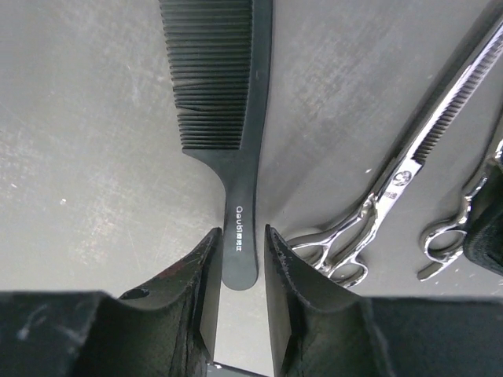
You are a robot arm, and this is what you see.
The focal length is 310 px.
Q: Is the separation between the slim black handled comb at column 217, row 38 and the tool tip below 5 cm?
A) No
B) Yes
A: A)
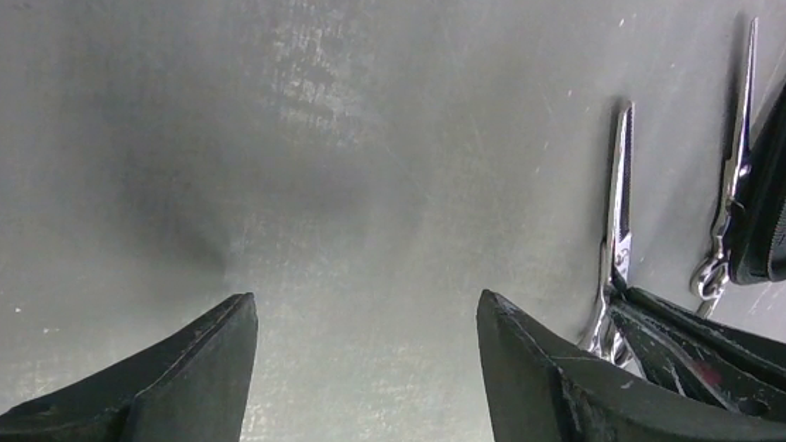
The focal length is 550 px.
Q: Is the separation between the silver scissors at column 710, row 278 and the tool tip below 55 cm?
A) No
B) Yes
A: B)
